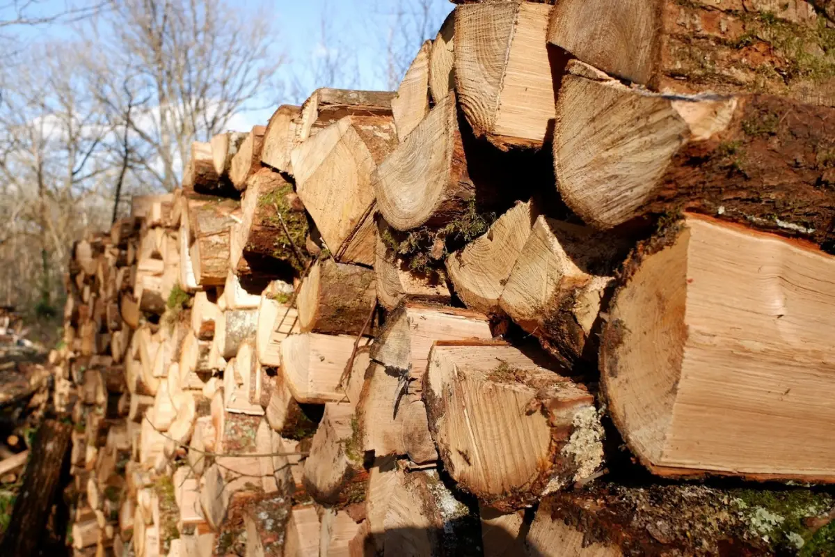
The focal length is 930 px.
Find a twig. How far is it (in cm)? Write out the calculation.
Pixel: (355, 347)
Edge pixels: (339, 388), (376, 298)
Size in pixels = sqrt((376 - 339)**2 + (388 - 298)**2) = 97 px
Actual size ~ 16.6 cm
Distance = focal length * actual size / size in pixels = 930 * 16.6 / 97 = 159.2 cm
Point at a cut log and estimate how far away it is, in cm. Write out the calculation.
Pixel: (513, 424)
Edge pixels: (429, 369), (588, 477)
Size in pixels = sqrt((588 - 429)**2 + (477 - 369)**2) = 192 px
Actual size ~ 24.0 cm
Distance = focal length * actual size / size in pixels = 930 * 24.0 / 192 = 116.2 cm
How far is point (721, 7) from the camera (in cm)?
108.5
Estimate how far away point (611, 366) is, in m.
1.079
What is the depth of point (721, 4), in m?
1.085
